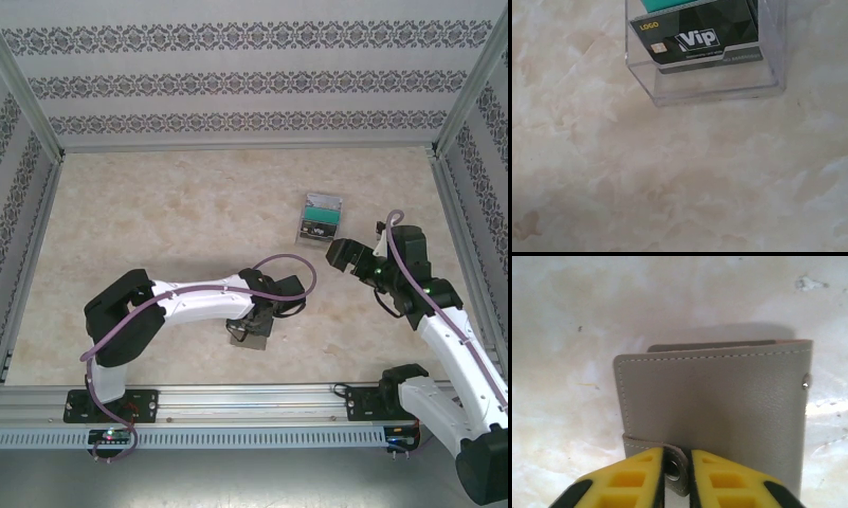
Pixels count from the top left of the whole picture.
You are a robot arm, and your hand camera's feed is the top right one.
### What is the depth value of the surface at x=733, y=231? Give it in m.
0.247m

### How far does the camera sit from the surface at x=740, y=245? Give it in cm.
24.3cm

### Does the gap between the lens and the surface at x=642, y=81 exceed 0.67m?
no

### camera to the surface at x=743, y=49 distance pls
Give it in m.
0.258m

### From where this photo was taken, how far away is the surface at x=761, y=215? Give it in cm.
24.1cm

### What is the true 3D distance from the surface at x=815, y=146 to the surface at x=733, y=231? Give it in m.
0.077m

